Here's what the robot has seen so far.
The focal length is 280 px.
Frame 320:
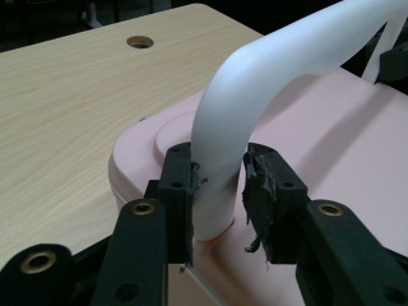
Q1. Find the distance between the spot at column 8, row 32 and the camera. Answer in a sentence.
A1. It's about 1484 mm away.

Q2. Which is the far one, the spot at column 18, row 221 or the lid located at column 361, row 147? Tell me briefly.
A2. The spot at column 18, row 221, by depth.

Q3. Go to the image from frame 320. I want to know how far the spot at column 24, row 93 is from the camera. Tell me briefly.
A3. Somewhere near 368 mm.

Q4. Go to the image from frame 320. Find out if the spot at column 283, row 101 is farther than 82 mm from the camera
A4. yep

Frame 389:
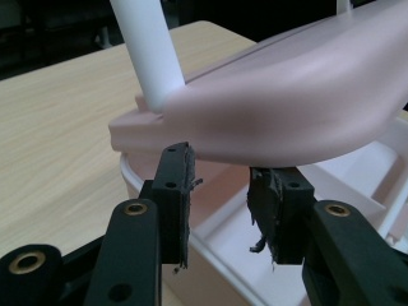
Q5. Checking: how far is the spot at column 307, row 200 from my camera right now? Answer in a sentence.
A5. I'd say 76 mm.

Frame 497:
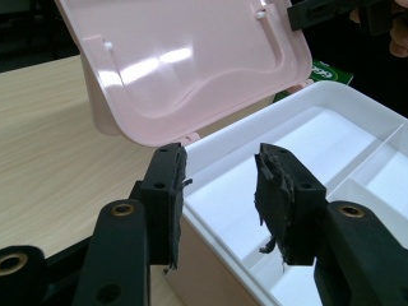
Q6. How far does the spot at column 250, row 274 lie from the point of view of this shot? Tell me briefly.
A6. About 126 mm from the camera.

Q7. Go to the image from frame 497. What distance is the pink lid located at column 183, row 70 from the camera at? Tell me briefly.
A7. Around 228 mm.

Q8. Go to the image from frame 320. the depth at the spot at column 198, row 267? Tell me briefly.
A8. Approximately 104 mm.

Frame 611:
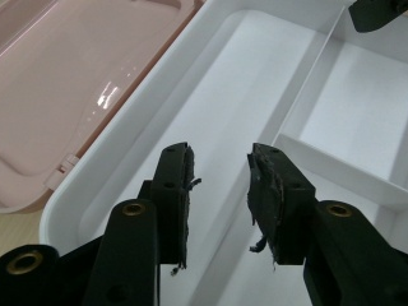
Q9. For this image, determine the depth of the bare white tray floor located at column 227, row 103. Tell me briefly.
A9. Approximately 178 mm.

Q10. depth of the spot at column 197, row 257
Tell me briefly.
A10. Maybe 140 mm.

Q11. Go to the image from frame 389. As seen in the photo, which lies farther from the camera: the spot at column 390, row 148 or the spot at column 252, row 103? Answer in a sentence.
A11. The more distant is the spot at column 390, row 148.

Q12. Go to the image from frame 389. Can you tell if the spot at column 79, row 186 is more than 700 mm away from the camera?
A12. nope

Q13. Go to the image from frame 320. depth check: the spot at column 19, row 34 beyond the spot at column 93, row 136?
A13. yep

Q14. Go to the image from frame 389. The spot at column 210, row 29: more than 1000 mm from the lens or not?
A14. nope

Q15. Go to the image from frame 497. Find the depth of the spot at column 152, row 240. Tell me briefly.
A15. Depth: 76 mm.

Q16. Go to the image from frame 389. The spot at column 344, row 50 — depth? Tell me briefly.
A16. Roughly 79 mm from the viewpoint.

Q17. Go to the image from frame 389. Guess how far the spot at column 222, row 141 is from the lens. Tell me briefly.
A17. Somewhere near 95 mm.

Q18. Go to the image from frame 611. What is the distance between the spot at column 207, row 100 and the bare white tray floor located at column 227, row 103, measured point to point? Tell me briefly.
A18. Around 13 mm.

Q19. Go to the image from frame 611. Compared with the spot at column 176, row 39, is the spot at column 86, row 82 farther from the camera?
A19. yep

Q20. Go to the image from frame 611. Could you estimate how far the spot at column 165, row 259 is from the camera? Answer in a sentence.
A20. It's about 76 mm away.

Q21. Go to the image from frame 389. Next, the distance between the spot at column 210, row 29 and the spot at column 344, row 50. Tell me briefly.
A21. Straight line: 654 mm.

